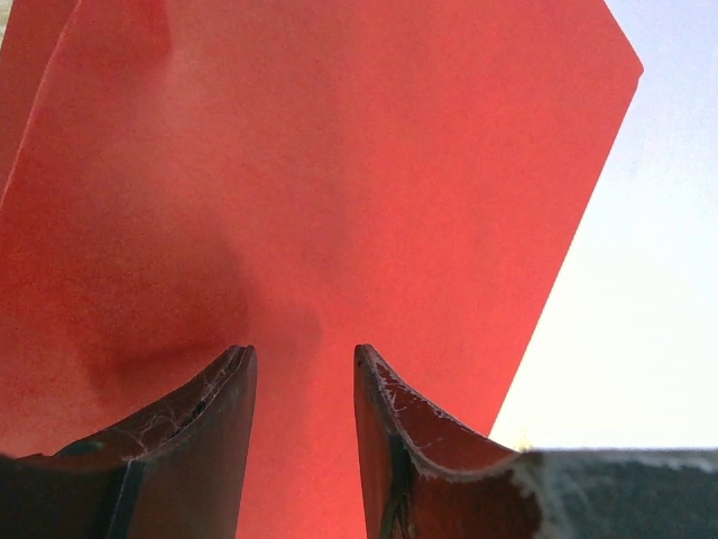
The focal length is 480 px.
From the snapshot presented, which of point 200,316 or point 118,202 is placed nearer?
point 118,202

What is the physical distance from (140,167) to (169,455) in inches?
3.30

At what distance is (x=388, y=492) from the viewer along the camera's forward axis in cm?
7.4

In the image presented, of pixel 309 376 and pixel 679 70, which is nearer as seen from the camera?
pixel 309 376

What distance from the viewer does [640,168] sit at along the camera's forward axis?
0.348 m

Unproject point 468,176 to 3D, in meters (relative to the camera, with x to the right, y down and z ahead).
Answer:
(0.043, -0.037, 0.196)

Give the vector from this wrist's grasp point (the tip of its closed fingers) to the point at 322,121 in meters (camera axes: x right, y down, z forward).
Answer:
(0.005, -0.072, 0.006)

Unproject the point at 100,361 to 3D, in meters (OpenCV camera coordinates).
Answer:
(-0.073, 0.026, 0.130)

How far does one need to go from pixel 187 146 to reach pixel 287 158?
0.104 ft

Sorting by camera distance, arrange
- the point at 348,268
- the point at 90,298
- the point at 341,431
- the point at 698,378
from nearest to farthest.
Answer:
the point at 90,298
the point at 348,268
the point at 341,431
the point at 698,378

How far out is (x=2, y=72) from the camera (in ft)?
0.438

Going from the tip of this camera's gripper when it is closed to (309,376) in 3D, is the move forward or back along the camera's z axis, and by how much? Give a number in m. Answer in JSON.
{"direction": "forward", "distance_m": 0.030}

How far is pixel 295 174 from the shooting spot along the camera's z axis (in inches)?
6.01

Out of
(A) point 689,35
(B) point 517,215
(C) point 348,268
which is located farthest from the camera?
(A) point 689,35

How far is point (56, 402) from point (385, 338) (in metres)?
0.116

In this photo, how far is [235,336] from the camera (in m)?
0.155

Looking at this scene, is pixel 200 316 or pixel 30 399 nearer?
pixel 30 399

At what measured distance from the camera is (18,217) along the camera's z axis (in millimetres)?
106

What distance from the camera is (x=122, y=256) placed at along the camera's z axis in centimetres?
12.6

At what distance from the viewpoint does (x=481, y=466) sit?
6.8cm

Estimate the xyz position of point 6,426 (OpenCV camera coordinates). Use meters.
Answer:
(-0.093, 0.041, 0.120)

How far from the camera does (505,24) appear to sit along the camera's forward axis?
0.602ft

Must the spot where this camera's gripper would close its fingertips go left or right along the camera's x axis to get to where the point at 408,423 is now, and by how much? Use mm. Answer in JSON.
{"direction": "right", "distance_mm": 26}

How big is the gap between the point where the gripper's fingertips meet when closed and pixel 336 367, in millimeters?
39

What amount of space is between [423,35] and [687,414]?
1.257ft

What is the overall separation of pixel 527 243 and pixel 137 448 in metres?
0.199

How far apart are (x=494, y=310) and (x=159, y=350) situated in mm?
151
